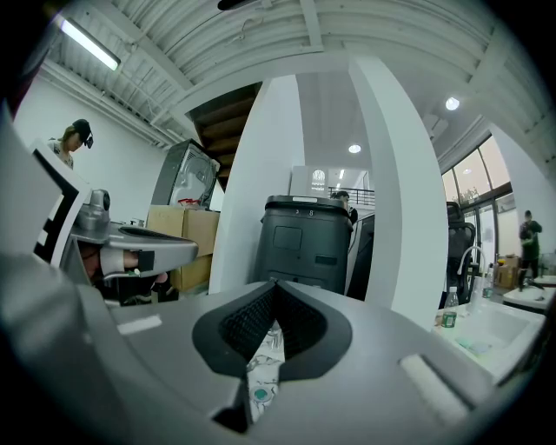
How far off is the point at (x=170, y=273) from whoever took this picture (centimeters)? approximately 60.5 centimeters
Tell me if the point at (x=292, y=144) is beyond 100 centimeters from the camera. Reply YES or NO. YES
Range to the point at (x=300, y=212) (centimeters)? approximately 73.9 centimeters
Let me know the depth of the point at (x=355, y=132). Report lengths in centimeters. approximately 422.7 centimeters
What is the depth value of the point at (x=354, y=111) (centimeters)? approximately 351.8 centimeters
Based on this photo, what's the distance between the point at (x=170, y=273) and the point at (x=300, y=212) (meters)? approximately 0.840 meters
